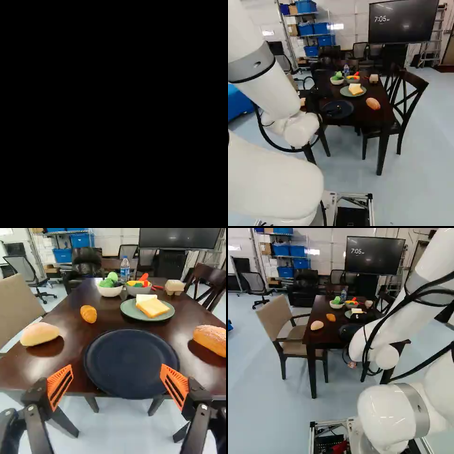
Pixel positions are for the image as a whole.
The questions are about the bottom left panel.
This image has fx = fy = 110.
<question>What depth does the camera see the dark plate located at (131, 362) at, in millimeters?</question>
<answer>Maybe 306mm.</answer>
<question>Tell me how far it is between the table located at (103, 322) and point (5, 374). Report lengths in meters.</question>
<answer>That's roughly 0.347m.</answer>
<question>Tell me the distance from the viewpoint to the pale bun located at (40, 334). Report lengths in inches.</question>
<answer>Depth: 13.9in.</answer>
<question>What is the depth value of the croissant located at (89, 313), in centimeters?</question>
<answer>Close to 47.4cm.</answer>
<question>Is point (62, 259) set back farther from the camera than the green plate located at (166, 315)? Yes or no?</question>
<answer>Yes.</answer>
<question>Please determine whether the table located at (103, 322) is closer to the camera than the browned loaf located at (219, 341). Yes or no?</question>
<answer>No.</answer>
